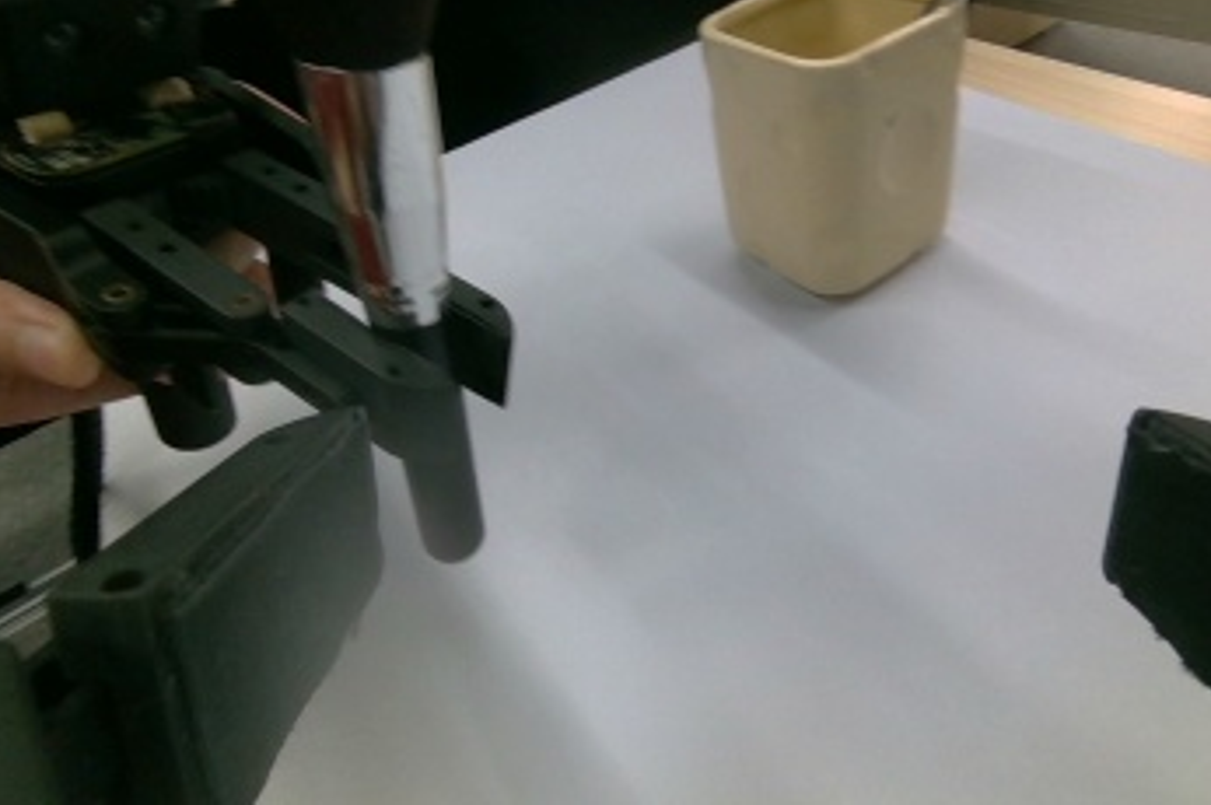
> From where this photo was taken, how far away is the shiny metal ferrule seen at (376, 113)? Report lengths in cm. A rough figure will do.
Approximately 12 centimetres.
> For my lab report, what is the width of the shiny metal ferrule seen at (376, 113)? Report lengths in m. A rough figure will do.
Approximately 0.02 metres.
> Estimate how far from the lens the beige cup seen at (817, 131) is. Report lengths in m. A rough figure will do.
Approximately 0.27 metres.
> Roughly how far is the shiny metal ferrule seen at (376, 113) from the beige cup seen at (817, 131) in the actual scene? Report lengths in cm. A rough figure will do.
Approximately 19 centimetres.
